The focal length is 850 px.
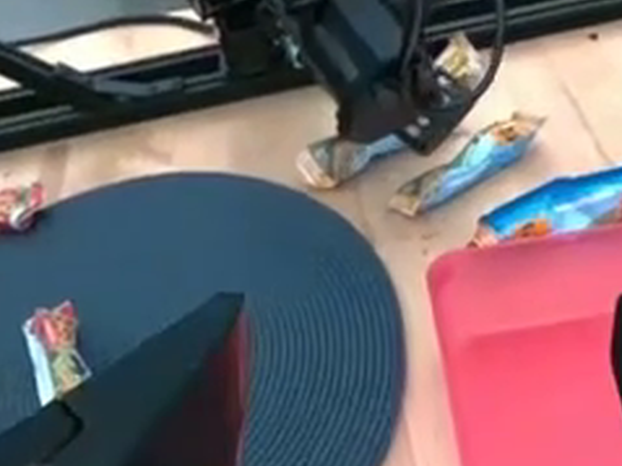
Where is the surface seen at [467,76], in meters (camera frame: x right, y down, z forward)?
(0.130, -0.130, 0.686)

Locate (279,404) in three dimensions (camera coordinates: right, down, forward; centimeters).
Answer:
(-1.8, 10.0, 50.4)

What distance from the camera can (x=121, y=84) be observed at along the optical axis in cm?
74.6

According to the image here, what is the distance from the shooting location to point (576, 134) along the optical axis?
0.63 metres

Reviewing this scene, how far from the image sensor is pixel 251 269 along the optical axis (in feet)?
1.93

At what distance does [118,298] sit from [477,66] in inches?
13.49

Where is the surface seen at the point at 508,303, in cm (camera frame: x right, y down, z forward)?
(12.0, 4.2, 50.9)

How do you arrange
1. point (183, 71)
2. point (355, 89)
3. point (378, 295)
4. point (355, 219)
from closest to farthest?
point (355, 89), point (378, 295), point (355, 219), point (183, 71)

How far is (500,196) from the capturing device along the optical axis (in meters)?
0.60

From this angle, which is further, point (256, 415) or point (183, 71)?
point (183, 71)

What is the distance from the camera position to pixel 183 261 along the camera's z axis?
60.8 cm

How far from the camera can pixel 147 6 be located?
260.3cm

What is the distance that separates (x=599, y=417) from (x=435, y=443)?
91mm

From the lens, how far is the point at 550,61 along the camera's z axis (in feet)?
2.29

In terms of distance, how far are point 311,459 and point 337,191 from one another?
0.727ft

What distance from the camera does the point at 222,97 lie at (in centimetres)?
74.1

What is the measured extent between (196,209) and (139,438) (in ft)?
1.91

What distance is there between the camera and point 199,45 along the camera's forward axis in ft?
2.66

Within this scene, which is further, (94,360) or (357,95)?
(94,360)

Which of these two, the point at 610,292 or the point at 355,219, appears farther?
the point at 355,219

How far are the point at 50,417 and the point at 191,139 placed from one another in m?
0.66

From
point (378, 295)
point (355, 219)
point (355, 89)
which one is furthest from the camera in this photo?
point (355, 219)

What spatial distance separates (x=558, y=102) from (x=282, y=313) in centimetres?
28.5
